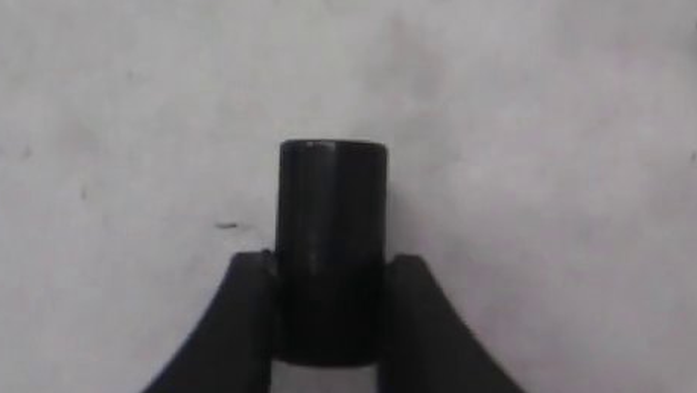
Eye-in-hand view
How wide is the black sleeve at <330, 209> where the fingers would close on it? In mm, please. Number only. 17
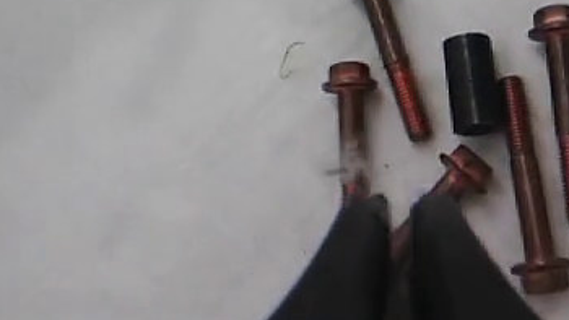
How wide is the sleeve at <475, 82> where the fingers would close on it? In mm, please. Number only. 18
